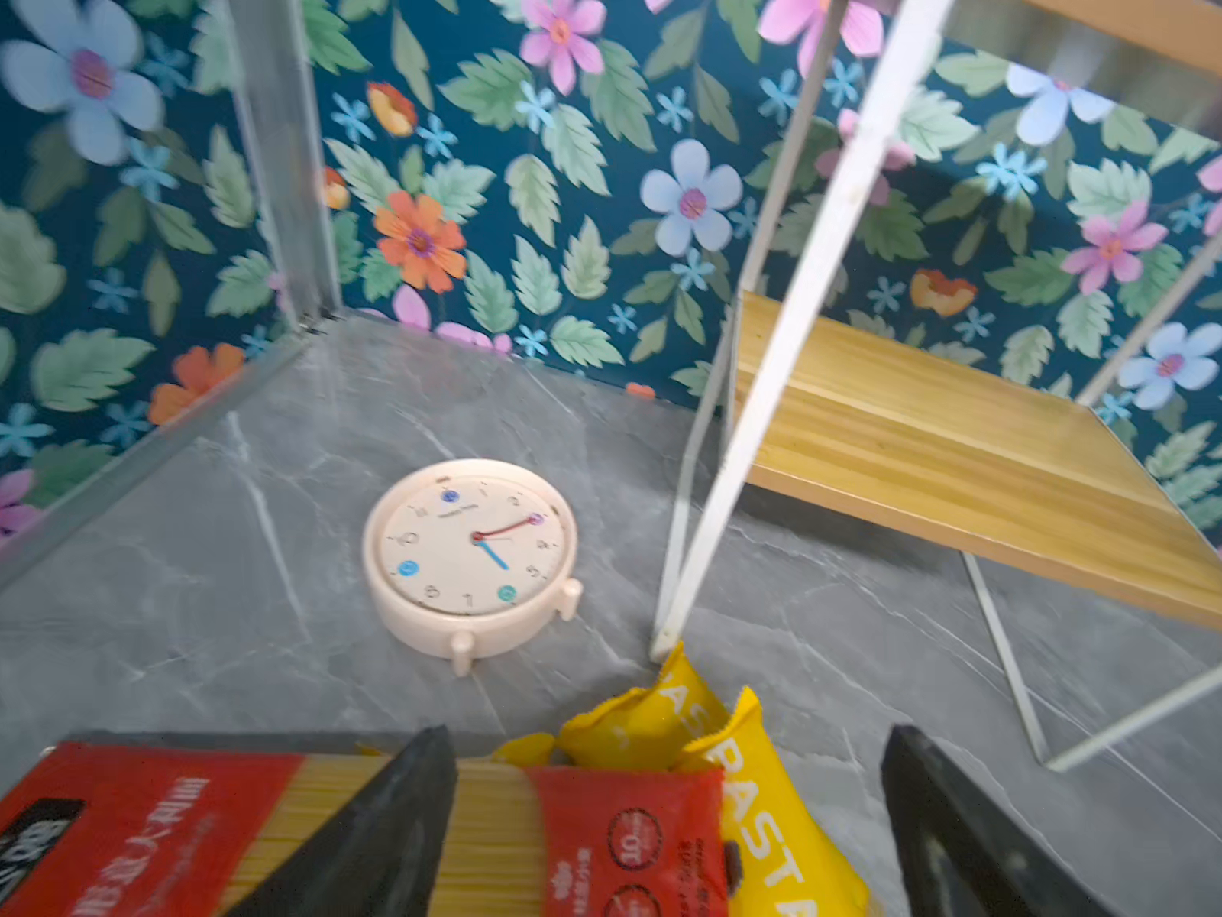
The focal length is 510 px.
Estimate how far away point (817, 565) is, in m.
0.433
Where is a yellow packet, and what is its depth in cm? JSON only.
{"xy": [635, 730], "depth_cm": 27.2}
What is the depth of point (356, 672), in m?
0.281
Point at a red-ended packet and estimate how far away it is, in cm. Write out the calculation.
Position in the image: (635, 851)
Edges: (546, 842), (721, 842)
Size in the image = 721 − 546 = 175 px
Actual size ≈ 7.0 cm
Distance from the camera = focal length × actual size ÷ size in the image = 510 × 7.0 ÷ 175 = 20.4 cm
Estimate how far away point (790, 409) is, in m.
0.277
